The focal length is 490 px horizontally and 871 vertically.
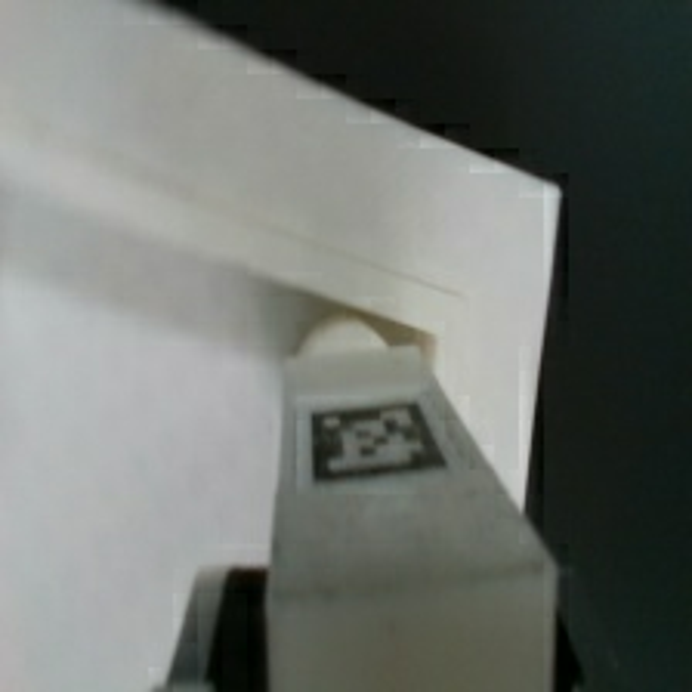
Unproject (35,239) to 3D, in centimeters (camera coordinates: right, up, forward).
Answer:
(-8.9, 1.6, 13.8)

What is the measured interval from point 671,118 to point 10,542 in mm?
214

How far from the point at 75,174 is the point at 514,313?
0.11 m

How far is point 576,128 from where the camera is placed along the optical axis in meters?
0.15

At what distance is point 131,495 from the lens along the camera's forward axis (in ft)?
0.47

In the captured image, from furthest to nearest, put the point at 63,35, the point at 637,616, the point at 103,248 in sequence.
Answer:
the point at 637,616
the point at 103,248
the point at 63,35

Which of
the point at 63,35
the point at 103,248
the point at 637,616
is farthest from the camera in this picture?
the point at 637,616

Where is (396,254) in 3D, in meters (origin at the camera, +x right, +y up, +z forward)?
(0.011, 0.012, 0.121)

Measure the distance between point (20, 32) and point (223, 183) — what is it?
0.05m

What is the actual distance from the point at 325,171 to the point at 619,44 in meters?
0.10

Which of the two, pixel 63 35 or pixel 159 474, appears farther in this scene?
pixel 159 474

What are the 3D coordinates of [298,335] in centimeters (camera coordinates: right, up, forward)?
(-1.6, 0.1, 14.5)

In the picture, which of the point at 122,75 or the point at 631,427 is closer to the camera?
the point at 122,75

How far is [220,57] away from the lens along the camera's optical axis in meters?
0.12

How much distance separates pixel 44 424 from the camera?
0.14 metres

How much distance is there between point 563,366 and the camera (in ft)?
0.51

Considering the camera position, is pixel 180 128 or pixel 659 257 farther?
pixel 659 257

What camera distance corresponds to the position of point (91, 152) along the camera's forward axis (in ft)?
0.37

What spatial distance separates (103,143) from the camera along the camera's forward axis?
11.3 centimetres

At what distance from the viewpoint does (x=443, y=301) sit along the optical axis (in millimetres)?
123

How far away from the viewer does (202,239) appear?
116 mm

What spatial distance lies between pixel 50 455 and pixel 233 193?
0.245 feet

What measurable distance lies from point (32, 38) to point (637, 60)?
6.60 inches
